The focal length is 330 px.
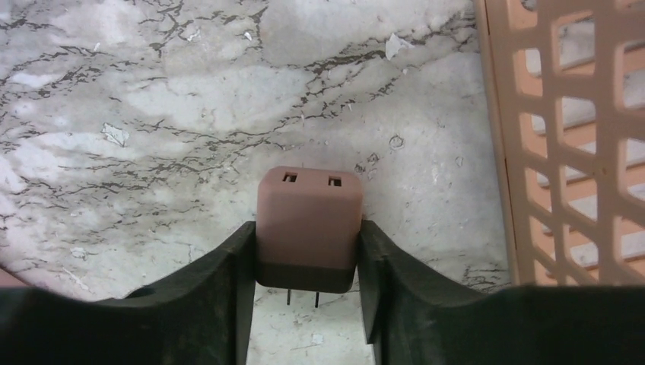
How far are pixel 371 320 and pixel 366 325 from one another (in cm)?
1.3

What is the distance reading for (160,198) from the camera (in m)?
0.152

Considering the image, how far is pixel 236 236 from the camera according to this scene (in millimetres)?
119

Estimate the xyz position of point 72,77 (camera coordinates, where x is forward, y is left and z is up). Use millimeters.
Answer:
(134, 104, 44)

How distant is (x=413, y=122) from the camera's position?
0.136 m

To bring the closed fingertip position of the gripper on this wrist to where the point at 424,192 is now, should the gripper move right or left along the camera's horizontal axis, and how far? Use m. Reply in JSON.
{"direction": "right", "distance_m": 0.051}

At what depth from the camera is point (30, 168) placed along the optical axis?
0.488 ft

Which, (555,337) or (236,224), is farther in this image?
(236,224)

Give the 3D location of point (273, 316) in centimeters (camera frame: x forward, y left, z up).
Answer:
(17.4, 2.7, -7.0)

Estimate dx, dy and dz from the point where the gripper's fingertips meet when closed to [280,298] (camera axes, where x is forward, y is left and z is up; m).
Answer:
(0.021, 0.016, -0.040)

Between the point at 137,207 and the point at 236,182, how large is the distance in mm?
50

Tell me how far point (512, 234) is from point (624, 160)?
0.079 metres

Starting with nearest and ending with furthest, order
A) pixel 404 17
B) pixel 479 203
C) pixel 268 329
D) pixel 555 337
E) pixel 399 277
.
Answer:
pixel 555 337 → pixel 399 277 → pixel 404 17 → pixel 479 203 → pixel 268 329

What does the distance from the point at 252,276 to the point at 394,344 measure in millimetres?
63

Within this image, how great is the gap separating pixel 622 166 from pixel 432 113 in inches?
2.69

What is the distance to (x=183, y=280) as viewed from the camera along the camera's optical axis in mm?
80

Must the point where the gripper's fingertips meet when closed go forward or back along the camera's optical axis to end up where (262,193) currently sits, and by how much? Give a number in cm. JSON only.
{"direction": "back", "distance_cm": 2.6}

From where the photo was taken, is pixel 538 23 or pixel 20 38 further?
pixel 20 38

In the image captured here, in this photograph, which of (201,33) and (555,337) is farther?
(201,33)

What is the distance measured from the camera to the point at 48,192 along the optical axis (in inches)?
6.01

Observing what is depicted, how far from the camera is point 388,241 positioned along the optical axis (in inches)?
4.42

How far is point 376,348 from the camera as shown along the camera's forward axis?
10.1cm

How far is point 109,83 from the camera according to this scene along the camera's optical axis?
0.440 ft

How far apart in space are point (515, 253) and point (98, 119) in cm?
19.3

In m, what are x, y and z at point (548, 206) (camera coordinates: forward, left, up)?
(0.115, -0.079, -0.008)

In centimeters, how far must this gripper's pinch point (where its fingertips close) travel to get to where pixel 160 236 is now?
7.4

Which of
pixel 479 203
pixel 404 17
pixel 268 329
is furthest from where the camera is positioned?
pixel 268 329
